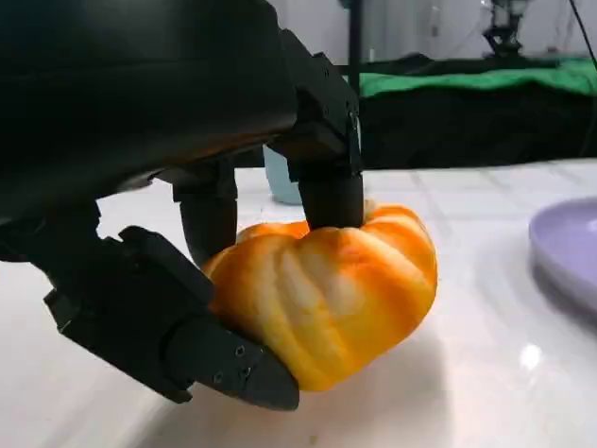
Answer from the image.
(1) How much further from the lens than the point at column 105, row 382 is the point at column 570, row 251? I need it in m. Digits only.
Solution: 0.068
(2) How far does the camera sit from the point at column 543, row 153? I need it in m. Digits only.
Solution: 0.694
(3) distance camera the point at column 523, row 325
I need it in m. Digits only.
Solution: 0.204
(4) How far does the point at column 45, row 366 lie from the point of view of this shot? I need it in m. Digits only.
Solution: 0.191
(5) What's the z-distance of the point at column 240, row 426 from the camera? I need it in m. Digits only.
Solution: 0.153
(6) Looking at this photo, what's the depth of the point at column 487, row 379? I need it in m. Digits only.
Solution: 0.170
